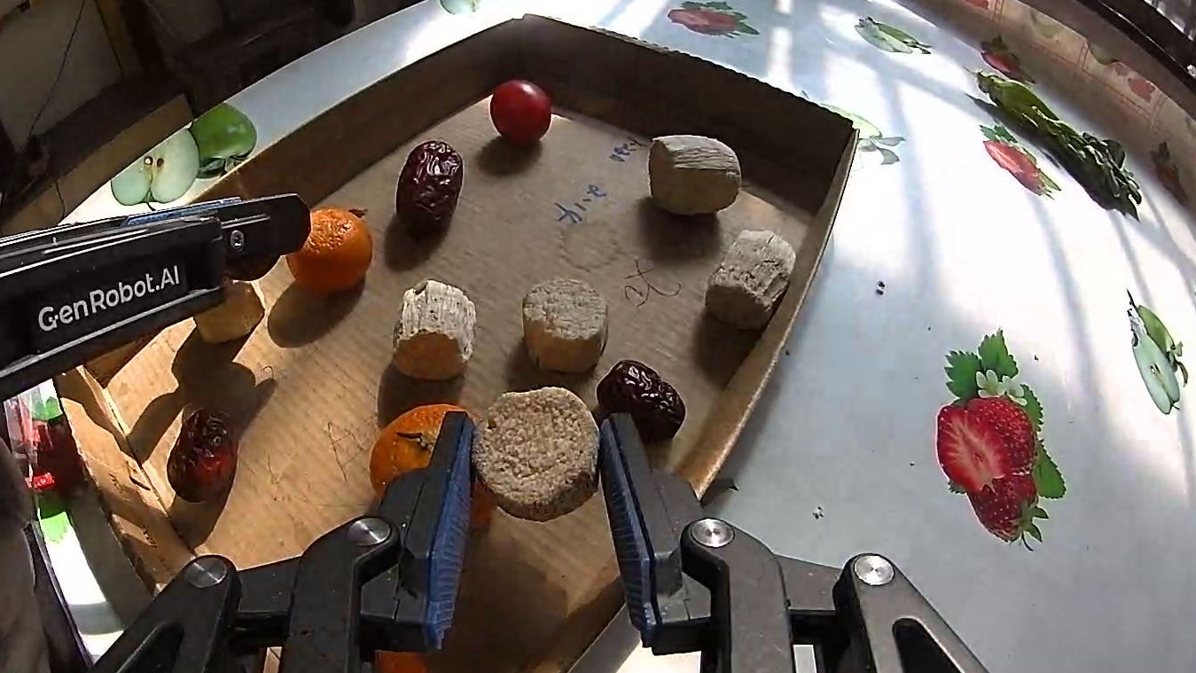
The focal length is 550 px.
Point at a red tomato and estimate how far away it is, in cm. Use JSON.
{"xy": [521, 112], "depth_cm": 24.4}
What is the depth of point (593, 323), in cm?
16.8
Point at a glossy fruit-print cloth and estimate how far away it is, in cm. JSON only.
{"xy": [982, 252], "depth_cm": 20.8}
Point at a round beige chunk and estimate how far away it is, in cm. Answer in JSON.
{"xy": [535, 454], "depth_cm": 11.2}
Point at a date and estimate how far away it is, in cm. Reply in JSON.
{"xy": [640, 397], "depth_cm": 15.2}
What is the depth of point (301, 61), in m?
0.302
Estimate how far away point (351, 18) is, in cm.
166.2
